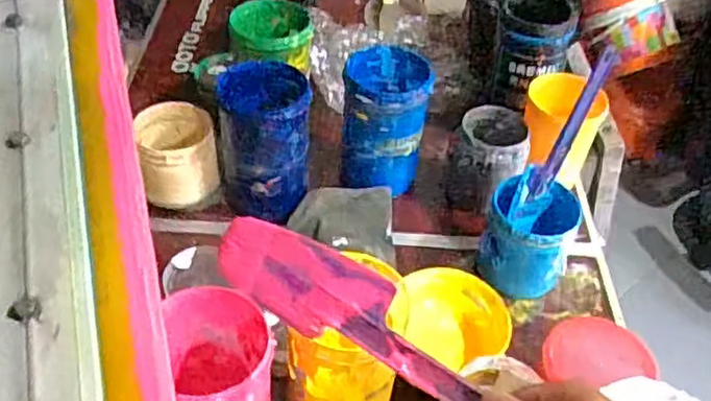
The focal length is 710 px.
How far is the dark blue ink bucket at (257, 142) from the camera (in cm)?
75.2
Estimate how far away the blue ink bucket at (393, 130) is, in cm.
81.1
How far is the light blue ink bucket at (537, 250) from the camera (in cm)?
74.6
